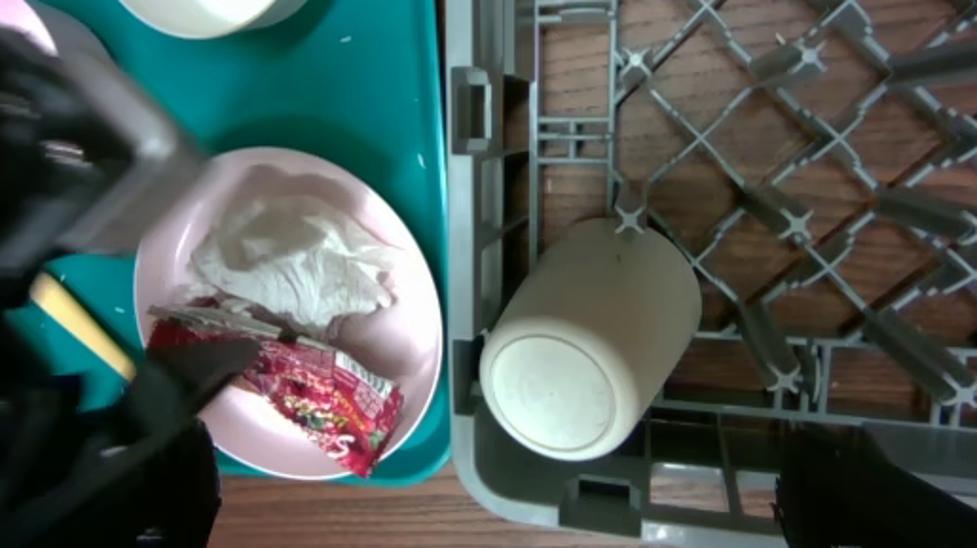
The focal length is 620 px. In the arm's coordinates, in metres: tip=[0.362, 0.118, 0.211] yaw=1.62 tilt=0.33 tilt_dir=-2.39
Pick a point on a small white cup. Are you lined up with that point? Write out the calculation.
Small white cup: at (587, 338)
Going straight down, the gripper lands at: (583, 250)
Gap right in the image ~ 0.006 m
Gap up in the image ~ -0.017 m
Image right, in the arm's axes = (cos(yaw), sin(yaw)) = (cos(1.62), sin(1.62)) = (-0.049, 0.999)
Image up, in the arm's axes = (-sin(yaw), cos(yaw)) = (-0.999, -0.049)
Move = gap right * image right + gap up * image up = 0.006 * (-0.049, 0.999) + (-0.017) * (-0.999, -0.049) = (0.017, 0.007) m
Goal = tip + move = (0.362, 0.118) + (0.017, 0.007) = (0.379, 0.125) m
Distance to move = sqrt(0.017**2 + 0.007**2) = 0.018 m
Lined up (within 0.02 m)? 0.018 < 0.02, so yes
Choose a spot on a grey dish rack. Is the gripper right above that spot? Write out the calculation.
Grey dish rack: at (843, 80)
Going straight down, the gripper lands at: (583, 250)
Gap right in the image ~ 0.104 m
Gap up in the image ~ 0.068 m
Image right, in the arm's axes = (cos(yaw), sin(yaw)) = (cos(1.62), sin(1.62)) = (-0.049, 0.999)
Image up, in the arm's axes = (-sin(yaw), cos(yaw)) = (-0.999, -0.049)
Move = gap right * image right + gap up * image up = 0.104 * (-0.049, 0.999) + 0.068 * (-0.999, -0.049) = (-0.073, 0.101) m
Goal = tip + move = (0.362, 0.118) + (-0.073, 0.101) = (0.289, 0.219) m
Distance to move = sqrt((-0.073)**2 + 0.101**2) = 0.125 m
Lined up (within 0.02 m)? 0.125 >= 0.02, so no
